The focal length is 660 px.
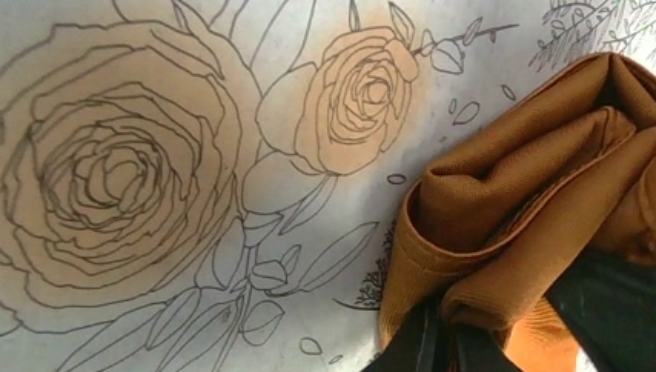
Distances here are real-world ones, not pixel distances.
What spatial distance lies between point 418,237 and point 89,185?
65 mm

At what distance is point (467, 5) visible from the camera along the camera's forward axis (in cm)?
12.0

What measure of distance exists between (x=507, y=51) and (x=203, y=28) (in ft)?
0.242

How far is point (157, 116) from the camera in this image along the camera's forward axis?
0.285 ft

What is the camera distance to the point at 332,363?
0.462 ft

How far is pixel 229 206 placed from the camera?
10.1cm

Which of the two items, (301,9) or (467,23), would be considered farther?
(467,23)

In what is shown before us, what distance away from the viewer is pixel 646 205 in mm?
138

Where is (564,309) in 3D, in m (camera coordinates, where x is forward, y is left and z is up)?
(0.145, -0.055, -0.029)

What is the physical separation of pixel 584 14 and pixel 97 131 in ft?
0.391

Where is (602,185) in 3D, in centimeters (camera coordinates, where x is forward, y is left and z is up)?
(14.2, -6.2, 0.0)

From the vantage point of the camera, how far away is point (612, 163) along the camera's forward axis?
0.144 metres

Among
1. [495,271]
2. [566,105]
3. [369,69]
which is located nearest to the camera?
[369,69]

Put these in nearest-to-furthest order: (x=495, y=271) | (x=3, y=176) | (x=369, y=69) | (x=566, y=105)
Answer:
(x=3, y=176), (x=369, y=69), (x=495, y=271), (x=566, y=105)

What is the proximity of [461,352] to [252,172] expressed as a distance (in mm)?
43

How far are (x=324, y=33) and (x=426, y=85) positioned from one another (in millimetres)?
29

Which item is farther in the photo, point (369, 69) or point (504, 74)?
point (504, 74)

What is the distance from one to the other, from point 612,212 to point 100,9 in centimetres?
11.4

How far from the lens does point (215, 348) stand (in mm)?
113

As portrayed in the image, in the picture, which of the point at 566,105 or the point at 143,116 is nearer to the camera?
the point at 143,116

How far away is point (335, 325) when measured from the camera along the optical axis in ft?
0.444

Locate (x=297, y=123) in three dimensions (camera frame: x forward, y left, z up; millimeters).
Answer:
(104, 4, 9)

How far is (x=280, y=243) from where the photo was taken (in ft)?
0.370
